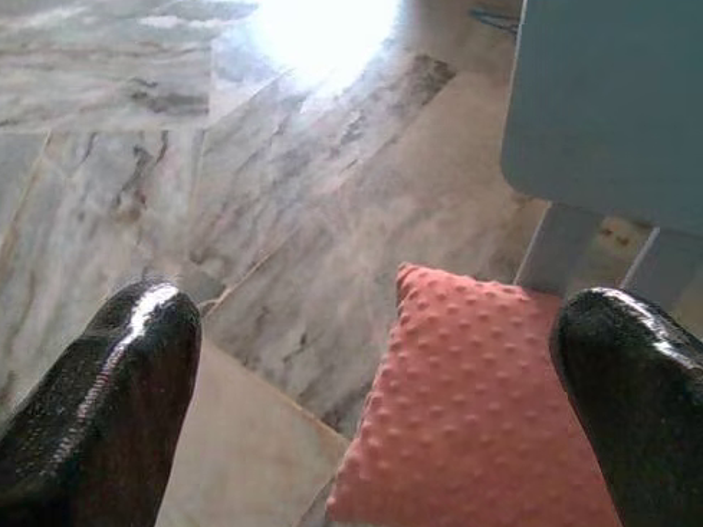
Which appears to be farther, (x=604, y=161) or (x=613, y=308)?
(x=604, y=161)

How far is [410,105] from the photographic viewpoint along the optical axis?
1.277 meters

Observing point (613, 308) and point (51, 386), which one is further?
point (613, 308)

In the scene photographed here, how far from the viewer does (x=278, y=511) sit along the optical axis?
770 millimetres

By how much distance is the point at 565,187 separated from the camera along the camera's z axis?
47.1 centimetres

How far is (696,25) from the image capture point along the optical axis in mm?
380

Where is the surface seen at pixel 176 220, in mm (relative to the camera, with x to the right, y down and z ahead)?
(-317, -78, 1055)

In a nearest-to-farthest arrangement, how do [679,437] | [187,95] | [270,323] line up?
[679,437], [270,323], [187,95]

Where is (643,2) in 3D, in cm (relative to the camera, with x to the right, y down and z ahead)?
(18.7, -16.8, 37.9)

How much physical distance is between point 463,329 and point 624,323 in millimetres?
430

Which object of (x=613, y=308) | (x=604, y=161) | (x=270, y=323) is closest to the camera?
(x=613, y=308)

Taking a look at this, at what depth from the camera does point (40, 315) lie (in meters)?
0.926

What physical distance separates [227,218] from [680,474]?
1.032 m

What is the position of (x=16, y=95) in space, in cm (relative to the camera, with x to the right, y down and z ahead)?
(-72.0, -36.2, 124.8)

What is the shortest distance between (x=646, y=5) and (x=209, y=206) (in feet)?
2.740

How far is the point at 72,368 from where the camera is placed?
0.075 meters

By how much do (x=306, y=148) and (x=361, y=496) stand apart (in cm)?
83.7

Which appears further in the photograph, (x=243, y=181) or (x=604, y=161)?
(x=243, y=181)

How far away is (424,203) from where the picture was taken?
110.7 cm

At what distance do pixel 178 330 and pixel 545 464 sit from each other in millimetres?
418

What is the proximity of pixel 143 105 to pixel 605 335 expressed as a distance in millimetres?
1299

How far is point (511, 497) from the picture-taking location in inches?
17.10

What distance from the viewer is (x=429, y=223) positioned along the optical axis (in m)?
1.075
